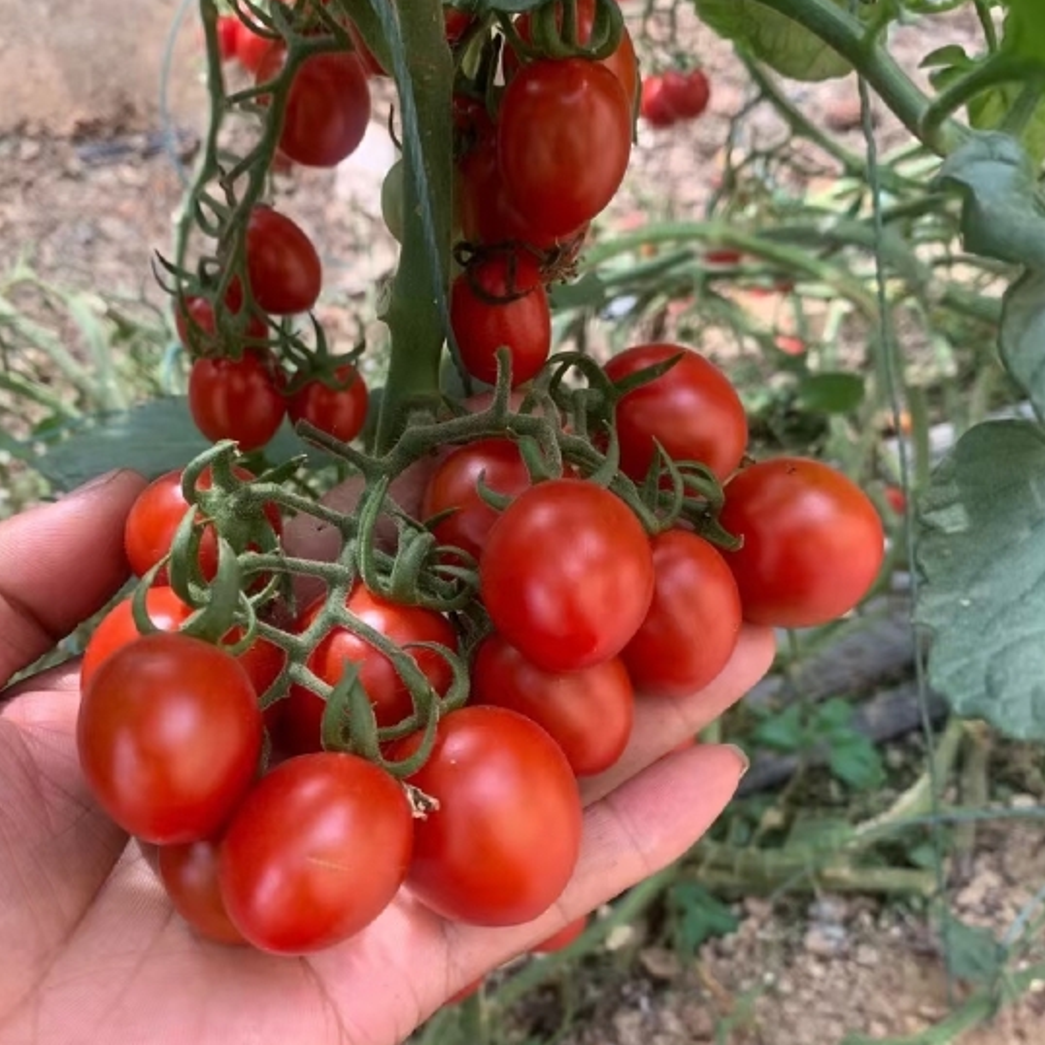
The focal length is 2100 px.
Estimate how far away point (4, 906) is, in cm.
40.5
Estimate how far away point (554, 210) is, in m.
0.351
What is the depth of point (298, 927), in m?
0.331
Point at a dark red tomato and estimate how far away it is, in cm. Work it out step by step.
Location: (494, 820)
Endpoints: (490, 925), (498, 709)
Span in the image = sqrt((498 - 490)^2 + (925 - 709)^2) = 216 px
Physical span ≈ 3.5 cm
Distance = focal length * physical span / span in the image = 2100 * 3.5 / 216 = 34.0 cm
